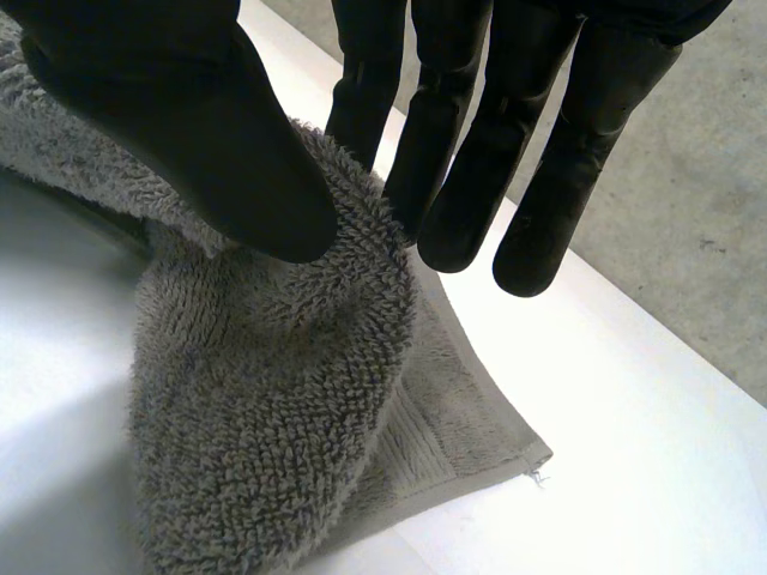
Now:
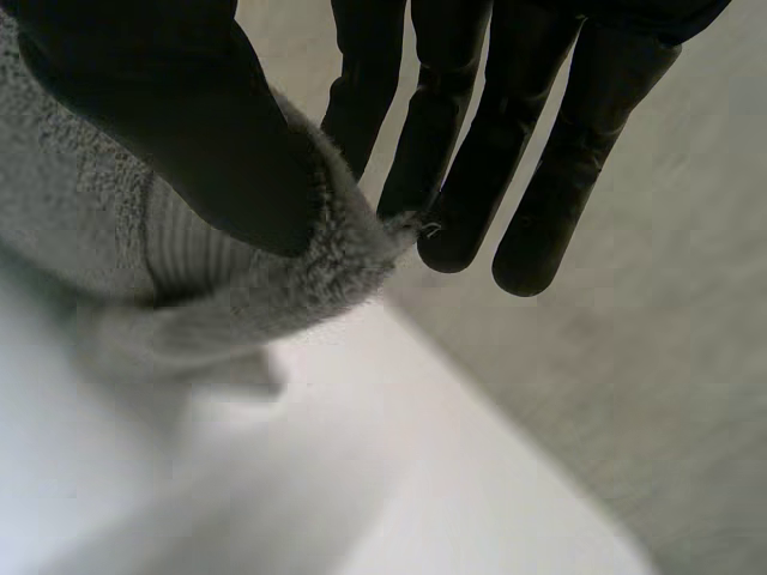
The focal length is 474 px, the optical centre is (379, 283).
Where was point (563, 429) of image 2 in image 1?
[704, 314]
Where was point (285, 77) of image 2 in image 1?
out of view
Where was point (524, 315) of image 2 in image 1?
[661, 196]
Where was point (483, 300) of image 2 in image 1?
[613, 183]
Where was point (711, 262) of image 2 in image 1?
out of view
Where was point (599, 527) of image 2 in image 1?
[748, 409]
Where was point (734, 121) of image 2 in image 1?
out of view
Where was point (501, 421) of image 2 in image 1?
[635, 308]
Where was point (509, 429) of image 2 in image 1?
[644, 316]
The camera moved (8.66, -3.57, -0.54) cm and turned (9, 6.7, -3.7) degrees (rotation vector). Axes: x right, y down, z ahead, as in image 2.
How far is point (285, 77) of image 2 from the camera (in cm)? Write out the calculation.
Same point in image 1: out of view, so can't triangulate
Depth ≈ 73.2 cm
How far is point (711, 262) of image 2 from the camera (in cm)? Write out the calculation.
Same point in image 1: out of view, so can't triangulate
Depth ≈ 53.7 cm
